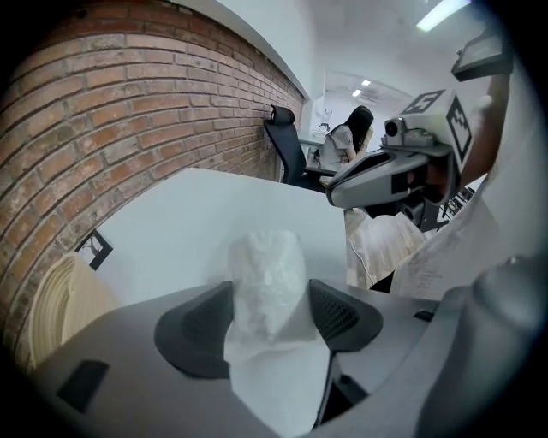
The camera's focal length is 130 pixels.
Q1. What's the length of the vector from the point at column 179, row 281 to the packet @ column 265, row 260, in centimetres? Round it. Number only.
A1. 16

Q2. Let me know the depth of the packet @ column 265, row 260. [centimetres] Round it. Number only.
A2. 10

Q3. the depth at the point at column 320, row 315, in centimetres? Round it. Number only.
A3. 7

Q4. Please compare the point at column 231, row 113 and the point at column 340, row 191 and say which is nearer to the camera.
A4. point at column 340, row 191

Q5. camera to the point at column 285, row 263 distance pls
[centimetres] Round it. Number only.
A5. 10

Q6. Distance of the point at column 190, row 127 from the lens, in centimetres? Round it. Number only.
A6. 41

